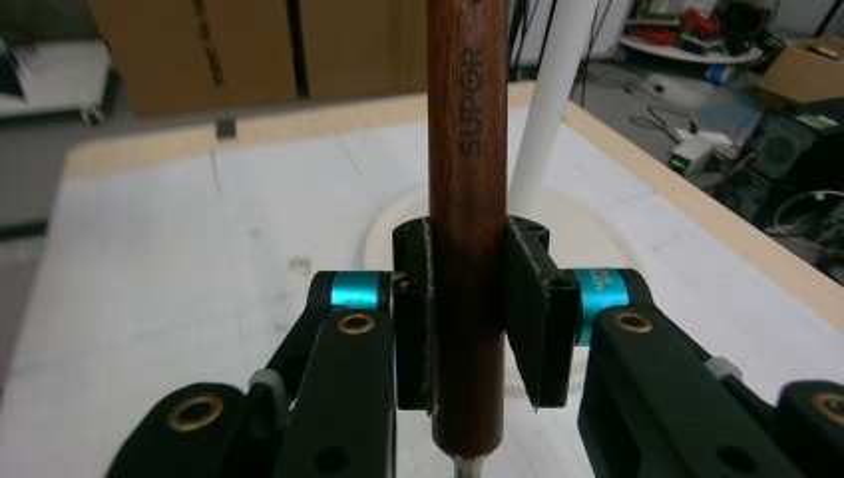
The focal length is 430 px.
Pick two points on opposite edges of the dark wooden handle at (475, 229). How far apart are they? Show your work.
True span ≈ 1.5 cm
Endpoints: (432, 229), (504, 229)
Span in pixels = 504 − 432 = 72 px
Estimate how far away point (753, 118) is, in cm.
217.2
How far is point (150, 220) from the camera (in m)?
0.34
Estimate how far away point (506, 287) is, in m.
0.09
